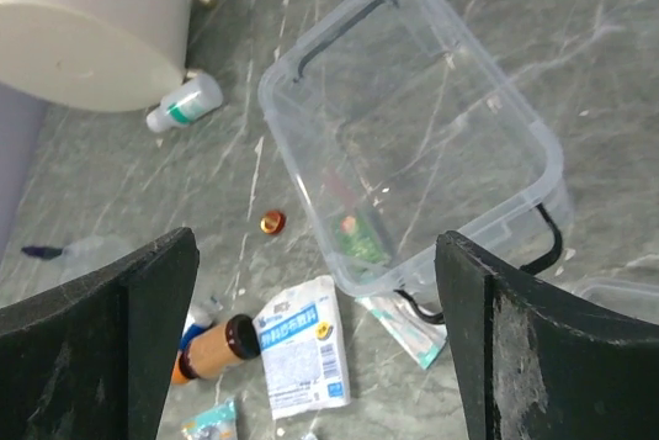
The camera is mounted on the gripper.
To align with the gripper, the brown bottle must be shifted in the image frame to the right.
Direction to move the gripper sideways, away from the white plastic packet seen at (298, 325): right.
